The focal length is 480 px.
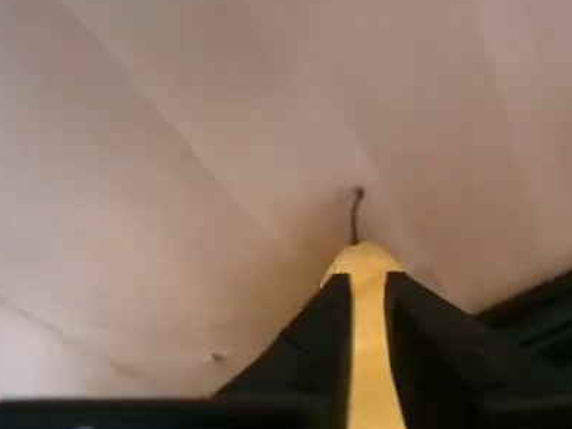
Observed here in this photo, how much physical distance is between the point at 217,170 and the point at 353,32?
0.060 m

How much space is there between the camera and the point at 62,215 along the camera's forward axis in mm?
158

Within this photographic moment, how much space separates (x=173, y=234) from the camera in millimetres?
169

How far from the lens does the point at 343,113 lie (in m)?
0.147

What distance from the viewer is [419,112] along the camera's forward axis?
0.493 ft

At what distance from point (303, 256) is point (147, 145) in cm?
7.2

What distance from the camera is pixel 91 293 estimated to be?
18.2cm

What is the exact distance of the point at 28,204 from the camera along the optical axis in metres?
0.154

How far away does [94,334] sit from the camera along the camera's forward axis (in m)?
0.198

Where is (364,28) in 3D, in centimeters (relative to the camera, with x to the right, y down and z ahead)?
(2.2, -5.2, 13.1)

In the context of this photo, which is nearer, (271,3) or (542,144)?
(271,3)

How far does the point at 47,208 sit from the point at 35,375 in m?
0.095

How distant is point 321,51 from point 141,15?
48mm

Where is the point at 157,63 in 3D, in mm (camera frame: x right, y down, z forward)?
(-35, -41, 131)

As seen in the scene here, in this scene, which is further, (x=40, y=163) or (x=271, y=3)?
(x=40, y=163)

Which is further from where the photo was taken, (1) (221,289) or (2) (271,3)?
(1) (221,289)

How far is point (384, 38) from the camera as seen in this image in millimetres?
134

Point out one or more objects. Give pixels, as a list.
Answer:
- lemon (363, 274)
